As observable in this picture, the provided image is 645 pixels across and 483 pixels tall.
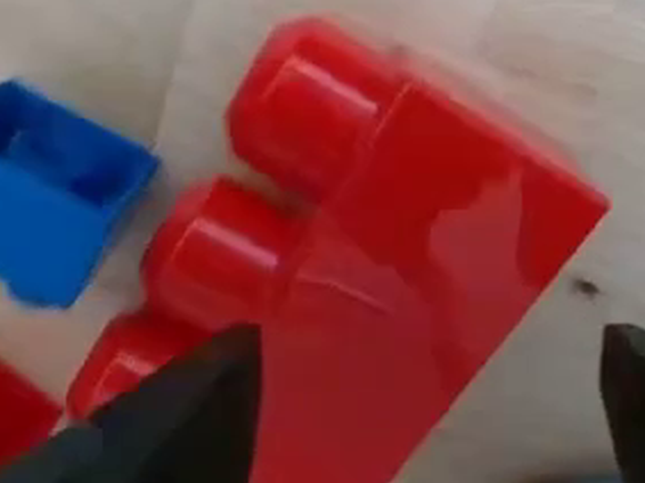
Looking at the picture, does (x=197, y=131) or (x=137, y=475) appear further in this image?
(x=197, y=131)

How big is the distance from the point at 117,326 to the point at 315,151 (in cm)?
5.6

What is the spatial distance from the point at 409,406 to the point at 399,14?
0.223ft

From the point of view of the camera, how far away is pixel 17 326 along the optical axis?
159mm

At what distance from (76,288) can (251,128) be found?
0.134 ft

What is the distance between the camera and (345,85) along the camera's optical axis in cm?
10.8

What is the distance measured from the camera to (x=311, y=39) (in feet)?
0.358

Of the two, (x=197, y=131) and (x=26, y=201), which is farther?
(x=197, y=131)

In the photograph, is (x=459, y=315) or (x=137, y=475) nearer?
(x=137, y=475)

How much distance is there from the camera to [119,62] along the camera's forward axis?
135mm

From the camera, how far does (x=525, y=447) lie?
0.166 metres

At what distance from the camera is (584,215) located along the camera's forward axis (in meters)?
0.110

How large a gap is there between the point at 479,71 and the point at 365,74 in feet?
0.106

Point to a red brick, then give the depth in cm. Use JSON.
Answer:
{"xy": [393, 276], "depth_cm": 11.7}

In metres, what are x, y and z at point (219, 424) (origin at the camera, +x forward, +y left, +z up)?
(0.086, 0.012, -0.021)

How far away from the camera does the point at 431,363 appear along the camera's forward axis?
123 mm

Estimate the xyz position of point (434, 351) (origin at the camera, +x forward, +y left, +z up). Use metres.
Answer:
(0.122, -0.019, -0.018)

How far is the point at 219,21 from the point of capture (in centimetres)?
13.0
